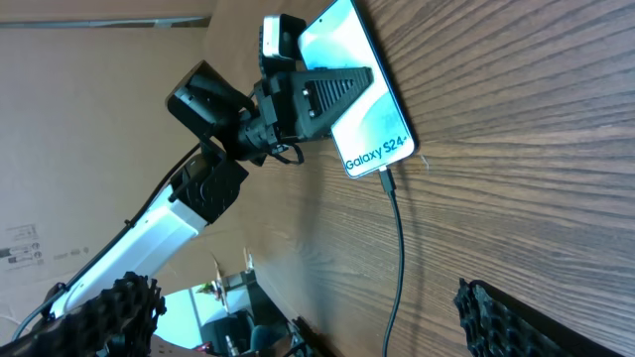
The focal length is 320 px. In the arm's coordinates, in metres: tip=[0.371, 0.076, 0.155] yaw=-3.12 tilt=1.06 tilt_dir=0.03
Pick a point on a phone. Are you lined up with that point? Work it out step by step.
Phone: at (373, 139)
Where the gripper would land if lowered straight down: (592, 179)
Offset right in the picture ≈ -0.152 m
Offset up in the picture ≈ -0.019 m (measured parallel to the ground, though from here the point appears above the landing spot)
Picture right, in the arm's axes = (cos(yaw), sin(yaw)) = (cos(-3.12), sin(-3.12)) = (-1.000, -0.022)
Picture up, in the arm's axes = (-sin(yaw), cos(yaw)) = (0.022, -1.000)
Move = offset right · picture right + offset up · picture up = -0.152 · (-1.000, -0.022) + (-0.019) · (0.022, -1.000) = (0.152, 0.022) m
New position = tip + move = (0.371, 0.076) + (0.152, 0.022) = (0.523, 0.098) m
Distance to move = √(0.152² + 0.022²) = 0.154 m
Lined up (within 0.02 m)? 0.154 ≥ 0.02, so no
